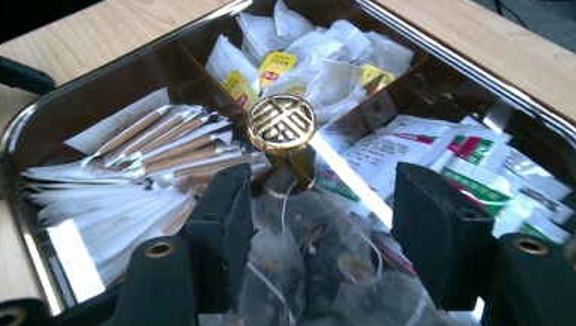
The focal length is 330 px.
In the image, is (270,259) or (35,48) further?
(35,48)

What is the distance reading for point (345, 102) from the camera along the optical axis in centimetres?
19.7

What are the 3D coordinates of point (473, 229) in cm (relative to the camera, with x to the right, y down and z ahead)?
(3.9, 1.4, 6.8)

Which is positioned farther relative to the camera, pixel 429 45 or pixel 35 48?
pixel 35 48

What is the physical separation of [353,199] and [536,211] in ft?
0.292

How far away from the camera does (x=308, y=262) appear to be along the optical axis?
0.494ft

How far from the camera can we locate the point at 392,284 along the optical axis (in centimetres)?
14.0

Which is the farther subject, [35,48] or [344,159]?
[35,48]

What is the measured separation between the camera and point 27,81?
0.871 ft

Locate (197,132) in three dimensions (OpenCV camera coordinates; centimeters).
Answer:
(-5.7, -1.9, 20.8)

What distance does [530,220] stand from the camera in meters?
0.154

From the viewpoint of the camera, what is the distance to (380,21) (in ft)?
0.758

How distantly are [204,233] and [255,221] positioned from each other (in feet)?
0.304

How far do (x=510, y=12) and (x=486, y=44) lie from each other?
1346 mm

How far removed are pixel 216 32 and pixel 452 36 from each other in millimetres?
217

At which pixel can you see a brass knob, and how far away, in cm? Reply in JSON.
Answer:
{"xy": [281, 123], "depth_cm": 15.1}

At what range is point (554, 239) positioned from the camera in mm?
149

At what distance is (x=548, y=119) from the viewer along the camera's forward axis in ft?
0.571
